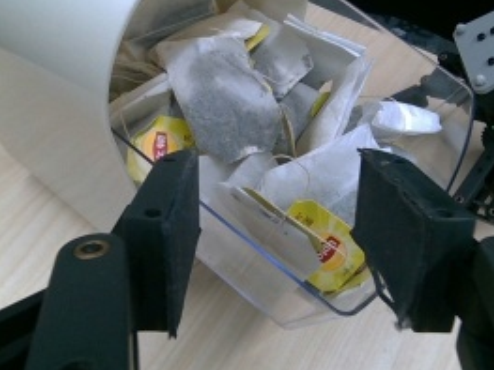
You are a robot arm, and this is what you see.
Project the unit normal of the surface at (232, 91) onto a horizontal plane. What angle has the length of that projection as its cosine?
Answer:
71 degrees
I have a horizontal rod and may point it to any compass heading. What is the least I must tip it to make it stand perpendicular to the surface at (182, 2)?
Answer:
29 degrees
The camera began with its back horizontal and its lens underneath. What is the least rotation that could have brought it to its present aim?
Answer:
32 degrees
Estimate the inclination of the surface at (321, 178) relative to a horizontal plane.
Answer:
32 degrees
